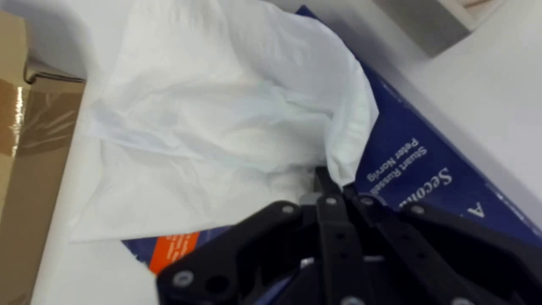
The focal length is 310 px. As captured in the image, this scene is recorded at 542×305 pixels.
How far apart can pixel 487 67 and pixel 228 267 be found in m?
0.187

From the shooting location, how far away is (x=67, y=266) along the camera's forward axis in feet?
0.898

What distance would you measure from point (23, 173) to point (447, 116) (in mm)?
292

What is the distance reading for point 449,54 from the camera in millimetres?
187

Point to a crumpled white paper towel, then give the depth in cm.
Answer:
[219,123], 17.4 cm

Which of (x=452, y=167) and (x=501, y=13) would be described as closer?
(x=452, y=167)

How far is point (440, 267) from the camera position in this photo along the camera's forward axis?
3.23 inches

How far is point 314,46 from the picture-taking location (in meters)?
0.151

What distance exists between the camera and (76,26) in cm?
24.2

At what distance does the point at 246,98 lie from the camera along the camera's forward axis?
0.171 metres

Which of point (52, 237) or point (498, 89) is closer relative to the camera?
point (498, 89)

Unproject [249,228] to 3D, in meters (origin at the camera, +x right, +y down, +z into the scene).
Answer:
(-0.008, 0.026, 0.107)

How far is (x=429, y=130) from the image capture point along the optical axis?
0.157 m

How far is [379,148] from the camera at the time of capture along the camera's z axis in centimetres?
16.4

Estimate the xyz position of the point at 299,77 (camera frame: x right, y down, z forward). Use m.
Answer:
(0.013, -0.039, 0.160)

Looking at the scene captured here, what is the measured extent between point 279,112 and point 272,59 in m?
0.028

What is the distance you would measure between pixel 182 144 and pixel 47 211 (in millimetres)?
166

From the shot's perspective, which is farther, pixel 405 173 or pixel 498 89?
pixel 498 89
